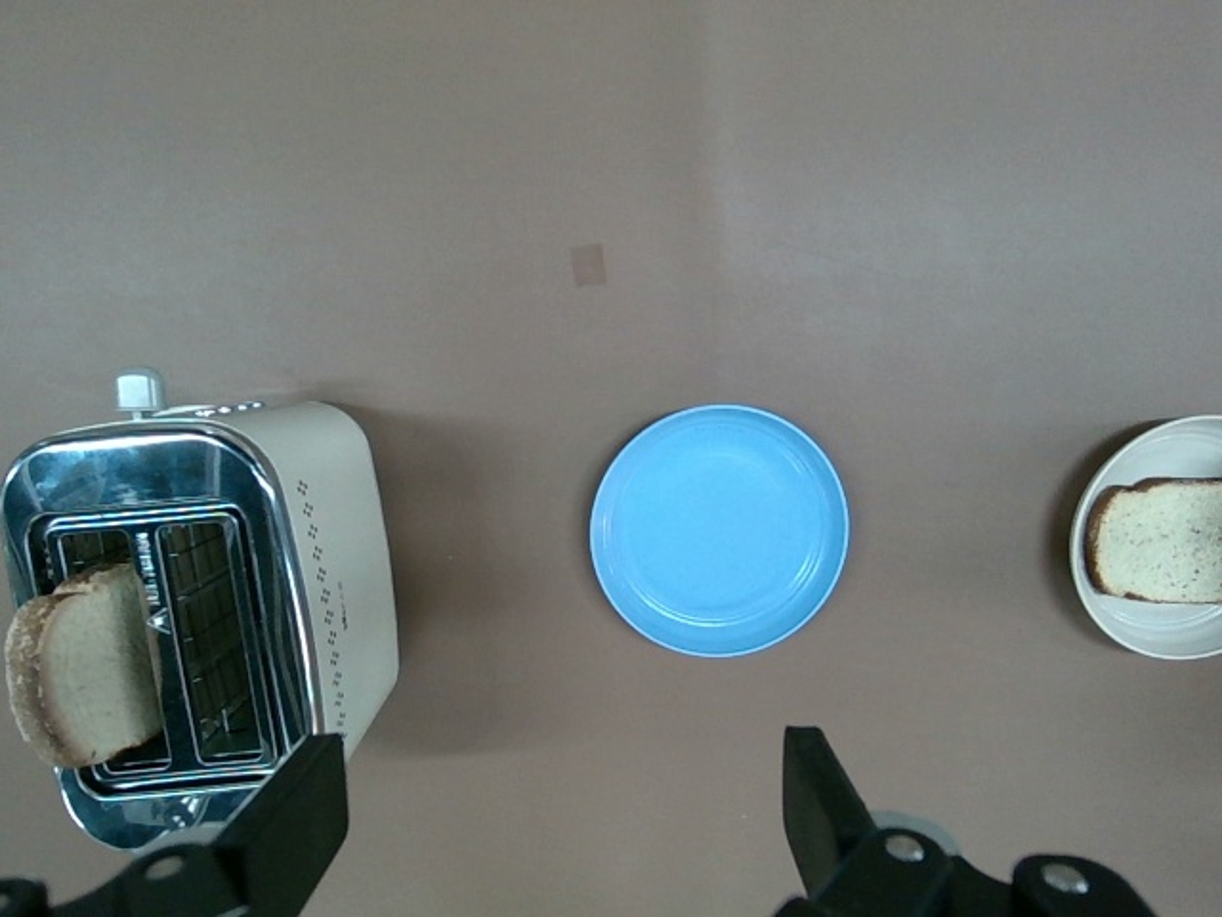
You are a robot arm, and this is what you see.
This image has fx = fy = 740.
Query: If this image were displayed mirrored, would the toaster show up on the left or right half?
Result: right
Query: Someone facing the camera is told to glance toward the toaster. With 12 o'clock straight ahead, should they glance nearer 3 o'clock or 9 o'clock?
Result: 3 o'clock
